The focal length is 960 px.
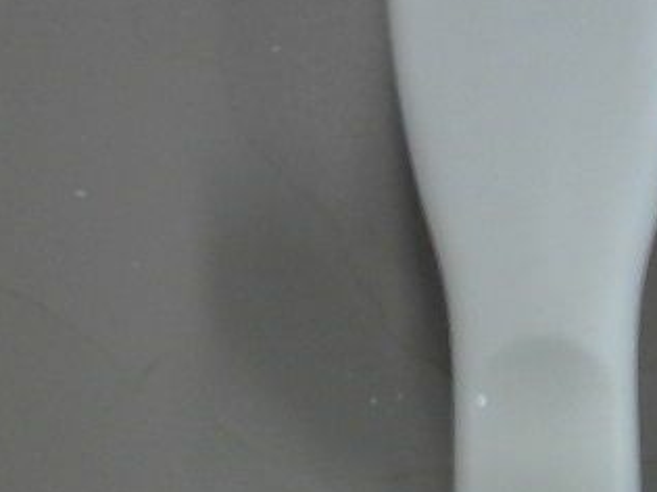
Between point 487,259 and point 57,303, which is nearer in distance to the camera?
point 487,259

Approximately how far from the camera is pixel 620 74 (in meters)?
0.127

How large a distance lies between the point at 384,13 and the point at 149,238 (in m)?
0.064

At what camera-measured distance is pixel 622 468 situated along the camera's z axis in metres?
0.134

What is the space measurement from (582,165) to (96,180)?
104 millimetres

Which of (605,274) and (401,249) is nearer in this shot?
(605,274)

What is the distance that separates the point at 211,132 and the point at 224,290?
0.102 feet

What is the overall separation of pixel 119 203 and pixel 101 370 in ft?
0.114

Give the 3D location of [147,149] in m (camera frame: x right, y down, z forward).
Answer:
(-0.035, -0.019, 0.192)

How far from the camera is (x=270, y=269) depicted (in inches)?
7.53

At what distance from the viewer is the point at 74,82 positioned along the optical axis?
193 mm

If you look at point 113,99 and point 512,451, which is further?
point 113,99

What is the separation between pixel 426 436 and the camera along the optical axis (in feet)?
0.626

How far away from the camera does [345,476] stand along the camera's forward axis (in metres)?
0.196

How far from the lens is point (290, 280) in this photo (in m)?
0.191

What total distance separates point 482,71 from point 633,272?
0.117 feet

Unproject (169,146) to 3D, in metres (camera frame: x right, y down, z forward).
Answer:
(-0.030, -0.019, 0.191)

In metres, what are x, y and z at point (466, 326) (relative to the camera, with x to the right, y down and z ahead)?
(0.020, 0.011, 0.137)

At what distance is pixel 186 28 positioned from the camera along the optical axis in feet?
0.611

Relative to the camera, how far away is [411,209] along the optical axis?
18.3cm

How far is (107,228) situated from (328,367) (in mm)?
52
